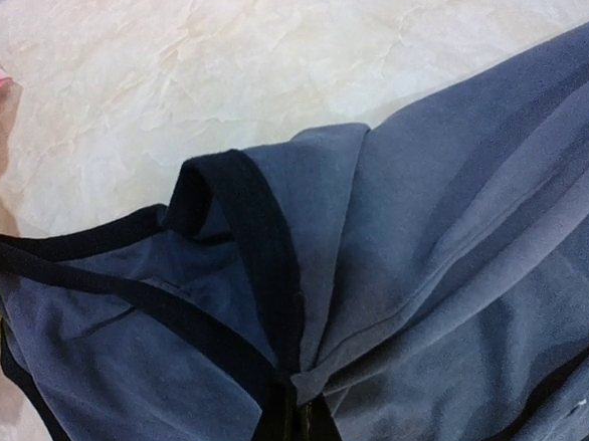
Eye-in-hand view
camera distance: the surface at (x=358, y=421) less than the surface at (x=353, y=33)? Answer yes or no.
yes

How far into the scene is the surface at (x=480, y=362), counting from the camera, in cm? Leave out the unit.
13.5

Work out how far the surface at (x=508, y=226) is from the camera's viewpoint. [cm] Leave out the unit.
13.5

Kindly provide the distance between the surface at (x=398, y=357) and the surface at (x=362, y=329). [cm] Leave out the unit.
2.3

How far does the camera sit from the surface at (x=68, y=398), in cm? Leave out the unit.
13.5

